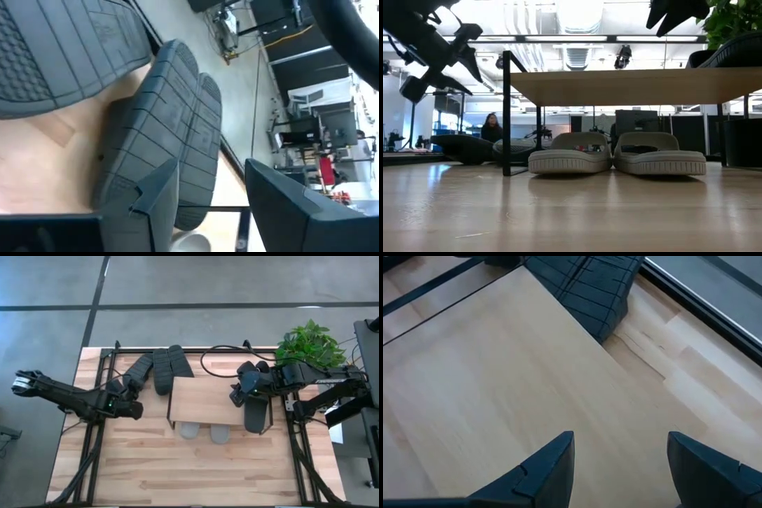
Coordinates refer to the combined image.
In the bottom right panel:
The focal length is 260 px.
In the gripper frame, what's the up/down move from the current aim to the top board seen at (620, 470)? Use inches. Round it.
I'd say 3 in down.
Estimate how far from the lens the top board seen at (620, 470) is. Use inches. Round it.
8 in or so.
